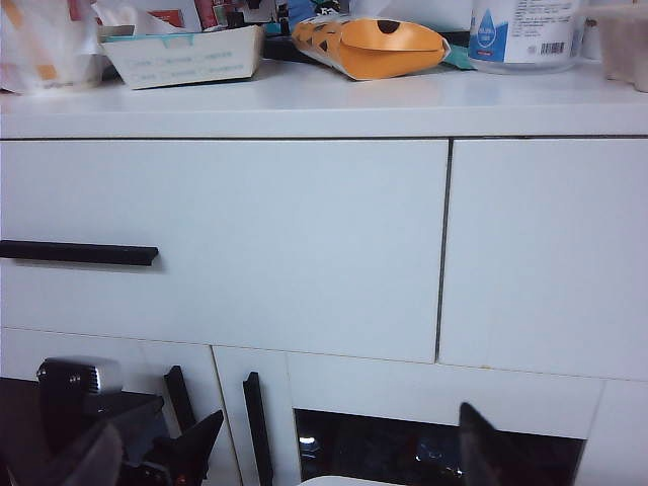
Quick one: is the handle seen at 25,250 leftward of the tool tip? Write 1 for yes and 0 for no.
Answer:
1
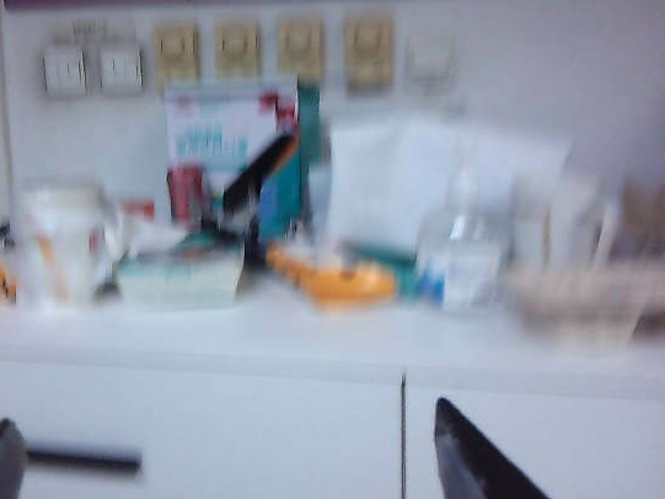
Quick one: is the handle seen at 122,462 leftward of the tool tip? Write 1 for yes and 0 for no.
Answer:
1
